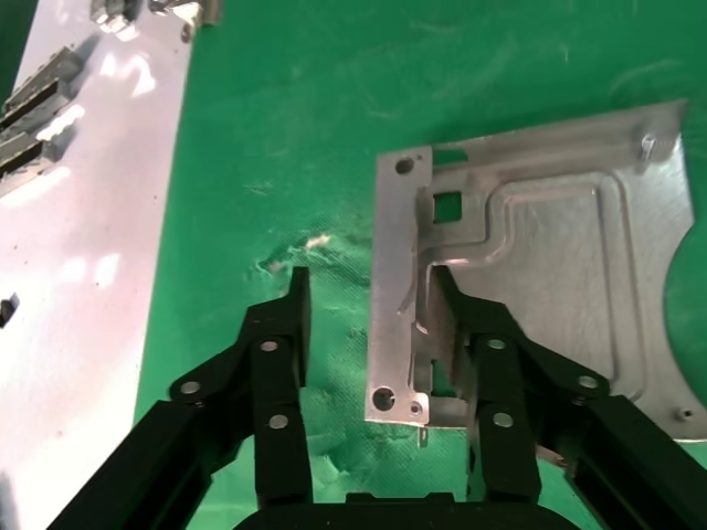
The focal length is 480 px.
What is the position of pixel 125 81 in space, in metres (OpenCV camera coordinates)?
(-0.281, -0.227, 0.581)

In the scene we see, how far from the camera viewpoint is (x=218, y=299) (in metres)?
0.260

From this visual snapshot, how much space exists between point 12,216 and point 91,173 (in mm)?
143

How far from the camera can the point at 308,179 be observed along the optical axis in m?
0.259

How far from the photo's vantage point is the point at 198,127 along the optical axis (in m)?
0.307

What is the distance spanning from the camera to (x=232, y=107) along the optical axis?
300 millimetres

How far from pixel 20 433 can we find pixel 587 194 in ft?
1.809

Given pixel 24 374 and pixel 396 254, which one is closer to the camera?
pixel 396 254

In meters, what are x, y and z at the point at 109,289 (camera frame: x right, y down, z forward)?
(-0.246, 0.025, 0.475)

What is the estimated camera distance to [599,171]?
7.48 inches

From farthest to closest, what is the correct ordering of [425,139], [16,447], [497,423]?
[16,447], [425,139], [497,423]

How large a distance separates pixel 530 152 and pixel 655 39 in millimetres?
70

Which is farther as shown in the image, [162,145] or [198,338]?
[162,145]

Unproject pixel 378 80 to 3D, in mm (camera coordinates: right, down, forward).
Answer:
(13, -99, 259)

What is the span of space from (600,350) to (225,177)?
215mm

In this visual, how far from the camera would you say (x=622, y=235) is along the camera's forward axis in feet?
0.591

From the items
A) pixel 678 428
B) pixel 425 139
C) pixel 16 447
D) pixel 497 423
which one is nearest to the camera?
pixel 497 423

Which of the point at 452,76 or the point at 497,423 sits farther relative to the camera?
the point at 452,76

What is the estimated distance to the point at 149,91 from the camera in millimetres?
552

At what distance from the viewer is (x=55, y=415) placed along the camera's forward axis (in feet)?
1.497

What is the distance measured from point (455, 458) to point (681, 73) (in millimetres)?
177

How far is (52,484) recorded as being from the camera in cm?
43.4

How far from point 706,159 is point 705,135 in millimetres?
10
